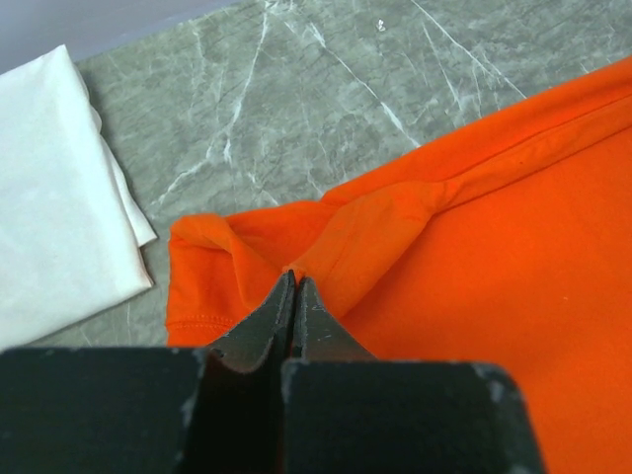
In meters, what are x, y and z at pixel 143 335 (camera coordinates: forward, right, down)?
(0.279, -0.124, 0.070)

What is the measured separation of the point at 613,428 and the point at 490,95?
10.54 inches

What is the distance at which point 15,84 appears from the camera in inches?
12.41

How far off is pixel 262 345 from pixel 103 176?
0.27 meters

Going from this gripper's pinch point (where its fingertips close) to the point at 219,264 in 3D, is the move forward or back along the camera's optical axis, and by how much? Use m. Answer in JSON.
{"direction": "forward", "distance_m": 0.136}

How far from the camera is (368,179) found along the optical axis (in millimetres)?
300

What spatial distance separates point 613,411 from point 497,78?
27.5 cm

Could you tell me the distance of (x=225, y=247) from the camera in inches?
10.48

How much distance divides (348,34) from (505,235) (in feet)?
0.76

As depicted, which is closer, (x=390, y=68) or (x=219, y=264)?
(x=219, y=264)

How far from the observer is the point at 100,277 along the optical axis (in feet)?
0.91

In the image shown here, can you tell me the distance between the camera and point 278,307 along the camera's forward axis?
108 millimetres

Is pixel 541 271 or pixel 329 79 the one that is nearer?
pixel 541 271

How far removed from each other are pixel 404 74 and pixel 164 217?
9.53 inches

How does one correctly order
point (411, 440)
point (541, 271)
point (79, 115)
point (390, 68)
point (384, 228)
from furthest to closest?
point (390, 68) > point (79, 115) > point (541, 271) > point (384, 228) > point (411, 440)

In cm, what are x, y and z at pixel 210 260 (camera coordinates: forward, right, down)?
(28.4, -7.6, 1.5)

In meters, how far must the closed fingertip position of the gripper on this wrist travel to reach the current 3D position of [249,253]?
0.12

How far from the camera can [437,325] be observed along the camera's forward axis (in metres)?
0.27

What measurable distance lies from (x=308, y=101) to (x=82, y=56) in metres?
0.22

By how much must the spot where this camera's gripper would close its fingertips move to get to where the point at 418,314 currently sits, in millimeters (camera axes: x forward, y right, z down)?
(127, 80, 36)

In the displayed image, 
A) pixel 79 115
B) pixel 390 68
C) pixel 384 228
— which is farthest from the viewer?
pixel 390 68

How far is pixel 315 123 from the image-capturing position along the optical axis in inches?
13.03

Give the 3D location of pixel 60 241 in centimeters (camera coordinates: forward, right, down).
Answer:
(28.0, -18.6, 0.1)

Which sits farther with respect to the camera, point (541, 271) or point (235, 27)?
point (235, 27)

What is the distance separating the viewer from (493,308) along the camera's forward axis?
0.28 meters

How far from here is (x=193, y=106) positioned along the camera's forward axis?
33.9cm

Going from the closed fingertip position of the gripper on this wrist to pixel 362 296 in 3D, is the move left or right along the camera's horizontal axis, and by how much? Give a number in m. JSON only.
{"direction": "right", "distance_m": 0.038}
